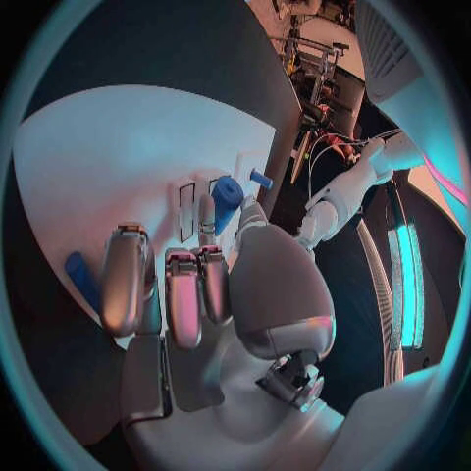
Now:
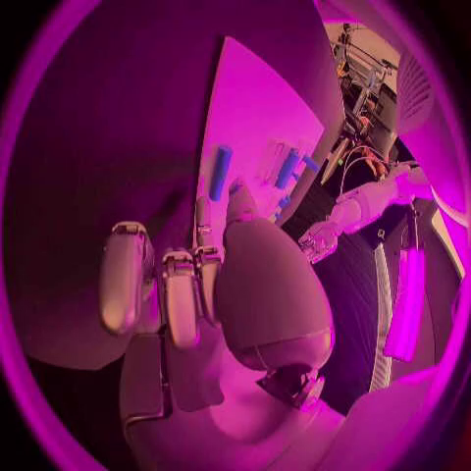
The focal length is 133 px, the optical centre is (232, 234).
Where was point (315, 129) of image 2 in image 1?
[260, 133]
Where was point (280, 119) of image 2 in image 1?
[175, 148]
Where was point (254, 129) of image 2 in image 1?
[122, 193]
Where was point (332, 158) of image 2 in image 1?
[297, 154]
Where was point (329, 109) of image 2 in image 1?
[276, 103]
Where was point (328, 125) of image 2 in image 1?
[280, 122]
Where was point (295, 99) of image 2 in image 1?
[200, 104]
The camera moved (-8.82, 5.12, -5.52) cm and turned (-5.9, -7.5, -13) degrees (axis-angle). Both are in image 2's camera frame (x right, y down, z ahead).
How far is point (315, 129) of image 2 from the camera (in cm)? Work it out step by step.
In image 1: (260, 133)
Lens distortion: too large to triangulate
Depth ≈ 25.5 cm
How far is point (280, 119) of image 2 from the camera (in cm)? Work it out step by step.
In image 1: (175, 148)
Lens distortion: too large to triangulate
Depth ≈ 15.4 cm
